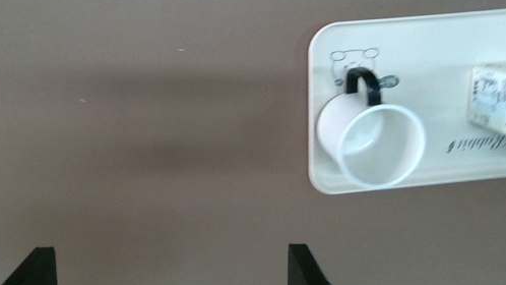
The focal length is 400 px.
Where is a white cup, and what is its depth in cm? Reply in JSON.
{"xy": [375, 140], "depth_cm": 50.6}
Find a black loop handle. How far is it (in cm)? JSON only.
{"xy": [355, 72], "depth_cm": 45.7}
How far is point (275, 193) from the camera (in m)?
0.515
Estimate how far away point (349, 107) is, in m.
0.453
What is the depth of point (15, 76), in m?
0.457
